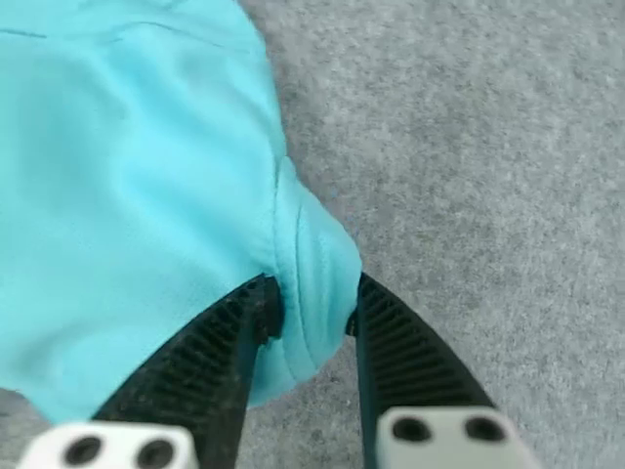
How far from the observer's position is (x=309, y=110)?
20.9 cm

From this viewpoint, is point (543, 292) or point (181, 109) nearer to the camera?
point (181, 109)

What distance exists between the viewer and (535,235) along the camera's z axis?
0.836 feet

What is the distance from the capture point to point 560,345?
0.262 metres

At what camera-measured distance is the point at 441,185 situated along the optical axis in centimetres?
23.4

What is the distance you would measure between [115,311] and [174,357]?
0.066 meters

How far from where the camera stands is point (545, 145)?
10.07 inches

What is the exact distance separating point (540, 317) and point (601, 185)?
0.089 metres

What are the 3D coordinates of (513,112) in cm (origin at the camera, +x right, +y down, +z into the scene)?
(11.4, -6.4, 24.7)

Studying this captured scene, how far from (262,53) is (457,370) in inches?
5.41

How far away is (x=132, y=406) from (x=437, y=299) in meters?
0.183

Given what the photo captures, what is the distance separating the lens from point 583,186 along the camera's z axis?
0.265 metres

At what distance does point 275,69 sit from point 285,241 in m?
0.100

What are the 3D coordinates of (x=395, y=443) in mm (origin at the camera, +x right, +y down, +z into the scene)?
(14, 35, 73)

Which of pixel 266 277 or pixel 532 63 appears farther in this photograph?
pixel 532 63

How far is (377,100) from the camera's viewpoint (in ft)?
0.722

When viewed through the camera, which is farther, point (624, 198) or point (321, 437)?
point (624, 198)

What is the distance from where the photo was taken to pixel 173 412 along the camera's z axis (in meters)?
0.083

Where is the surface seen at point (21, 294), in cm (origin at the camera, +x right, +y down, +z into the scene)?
(-9.8, 2.3, 15.2)

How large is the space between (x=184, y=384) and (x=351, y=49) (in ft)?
0.584

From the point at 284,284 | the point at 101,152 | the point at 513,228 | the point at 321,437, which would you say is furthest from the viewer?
the point at 513,228

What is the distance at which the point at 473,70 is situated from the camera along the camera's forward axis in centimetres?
23.8

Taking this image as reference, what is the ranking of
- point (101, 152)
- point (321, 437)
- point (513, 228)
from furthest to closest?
point (513, 228) → point (321, 437) → point (101, 152)
